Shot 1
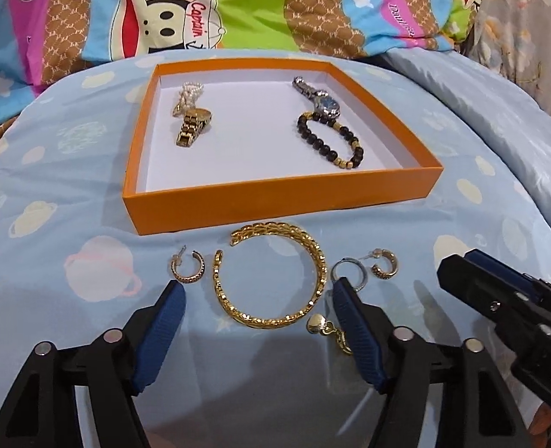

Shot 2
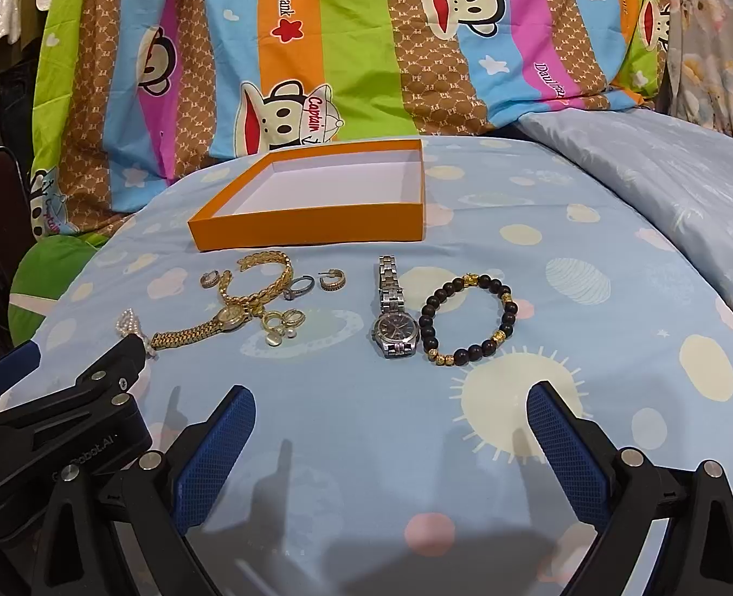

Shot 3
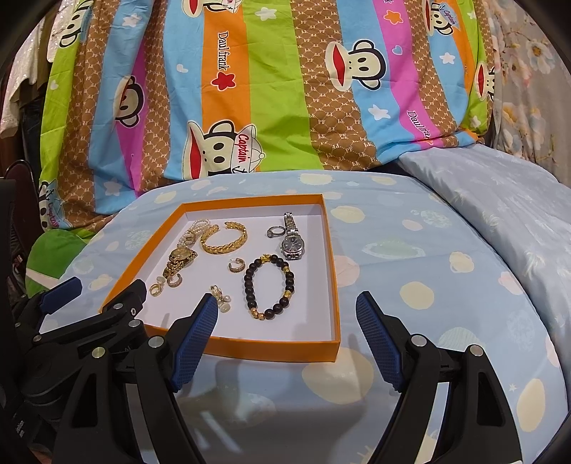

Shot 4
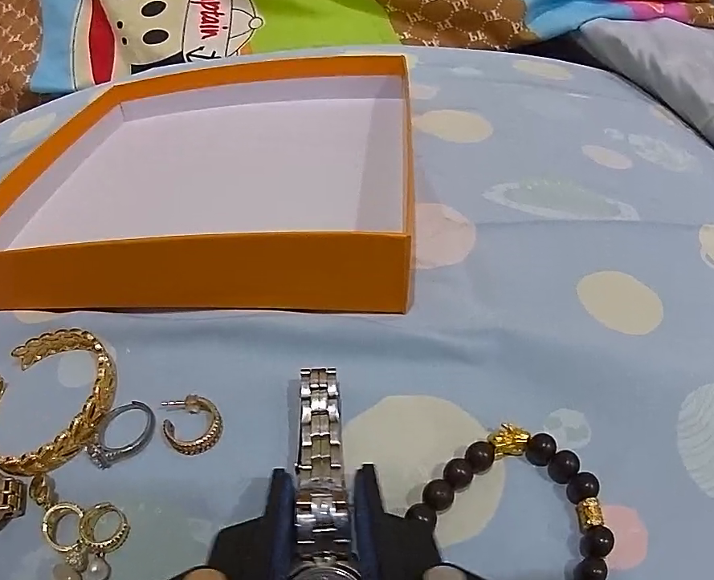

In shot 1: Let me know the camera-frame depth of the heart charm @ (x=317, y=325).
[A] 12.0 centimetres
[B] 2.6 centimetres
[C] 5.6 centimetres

A

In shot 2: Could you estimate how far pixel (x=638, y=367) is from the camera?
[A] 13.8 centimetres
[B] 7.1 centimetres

A

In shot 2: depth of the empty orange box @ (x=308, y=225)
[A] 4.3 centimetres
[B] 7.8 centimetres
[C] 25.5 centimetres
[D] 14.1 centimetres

C

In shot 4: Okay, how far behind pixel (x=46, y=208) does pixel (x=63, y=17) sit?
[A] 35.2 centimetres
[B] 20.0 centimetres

B

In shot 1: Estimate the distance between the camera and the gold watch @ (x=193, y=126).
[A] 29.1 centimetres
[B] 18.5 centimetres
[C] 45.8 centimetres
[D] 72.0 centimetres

B

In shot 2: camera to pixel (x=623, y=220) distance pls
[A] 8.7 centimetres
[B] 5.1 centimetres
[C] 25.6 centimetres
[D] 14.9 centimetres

C

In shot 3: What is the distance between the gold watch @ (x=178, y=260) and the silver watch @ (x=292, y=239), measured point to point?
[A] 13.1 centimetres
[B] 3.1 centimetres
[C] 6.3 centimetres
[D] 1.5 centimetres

A

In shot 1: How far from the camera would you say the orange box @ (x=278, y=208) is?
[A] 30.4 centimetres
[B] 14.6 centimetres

B

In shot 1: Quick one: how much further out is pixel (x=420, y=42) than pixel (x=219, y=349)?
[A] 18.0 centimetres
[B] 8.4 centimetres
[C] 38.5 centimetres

C

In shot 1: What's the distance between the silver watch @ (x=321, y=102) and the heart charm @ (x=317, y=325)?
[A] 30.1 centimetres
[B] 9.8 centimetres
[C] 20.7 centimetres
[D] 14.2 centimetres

C

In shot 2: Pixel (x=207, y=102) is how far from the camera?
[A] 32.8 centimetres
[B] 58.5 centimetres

B

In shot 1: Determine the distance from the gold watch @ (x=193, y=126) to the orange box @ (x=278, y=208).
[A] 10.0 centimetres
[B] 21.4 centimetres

A

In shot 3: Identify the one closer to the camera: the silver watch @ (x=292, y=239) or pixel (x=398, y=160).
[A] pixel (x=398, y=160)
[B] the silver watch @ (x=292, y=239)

B

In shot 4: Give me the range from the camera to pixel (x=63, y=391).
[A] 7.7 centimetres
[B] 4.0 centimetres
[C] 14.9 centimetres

C

